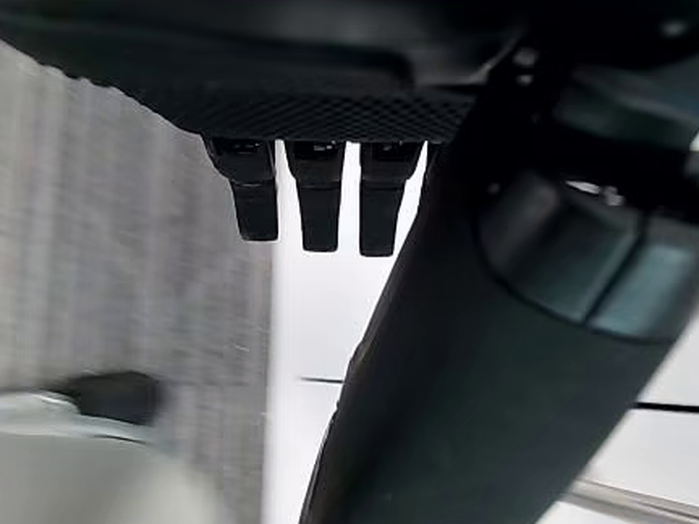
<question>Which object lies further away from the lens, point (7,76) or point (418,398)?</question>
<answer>point (7,76)</answer>
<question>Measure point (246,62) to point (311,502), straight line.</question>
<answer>73 mm</answer>
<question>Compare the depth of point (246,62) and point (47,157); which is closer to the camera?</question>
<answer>point (246,62)</answer>
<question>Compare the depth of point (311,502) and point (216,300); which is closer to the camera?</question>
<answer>point (311,502)</answer>
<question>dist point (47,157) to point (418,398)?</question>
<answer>655 mm</answer>
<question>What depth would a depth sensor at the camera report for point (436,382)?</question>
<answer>59 mm</answer>
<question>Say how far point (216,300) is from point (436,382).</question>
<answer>608 mm</answer>
